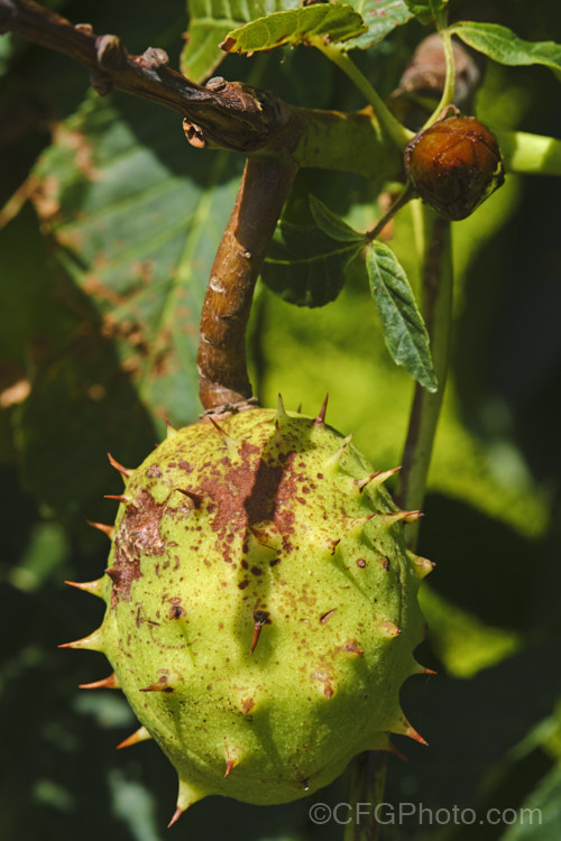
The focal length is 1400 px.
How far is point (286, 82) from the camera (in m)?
0.242
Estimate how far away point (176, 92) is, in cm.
15.4
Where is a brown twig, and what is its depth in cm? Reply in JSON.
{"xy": [238, 283], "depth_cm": 18.5}
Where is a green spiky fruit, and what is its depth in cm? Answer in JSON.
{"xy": [258, 606], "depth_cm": 17.1}
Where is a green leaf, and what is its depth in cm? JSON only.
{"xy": [111, 295], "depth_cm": 24.9}
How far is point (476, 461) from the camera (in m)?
0.286
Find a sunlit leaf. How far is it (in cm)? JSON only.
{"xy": [296, 28], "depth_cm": 17.7}
